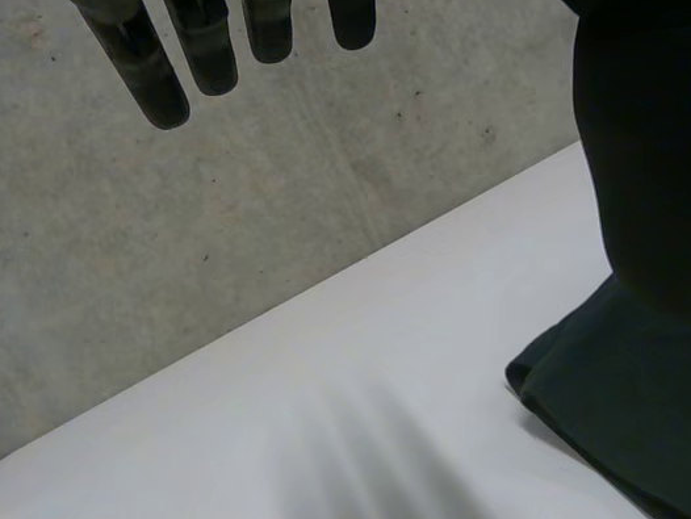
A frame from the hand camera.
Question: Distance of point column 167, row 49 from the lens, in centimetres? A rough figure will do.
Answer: 59 cm

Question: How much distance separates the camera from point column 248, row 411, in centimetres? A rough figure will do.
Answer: 45 cm

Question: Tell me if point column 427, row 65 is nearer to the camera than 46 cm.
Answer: no

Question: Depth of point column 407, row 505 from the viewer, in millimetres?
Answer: 277 mm

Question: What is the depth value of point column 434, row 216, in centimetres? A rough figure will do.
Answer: 72 cm

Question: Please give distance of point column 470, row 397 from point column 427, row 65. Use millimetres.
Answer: 493 mm

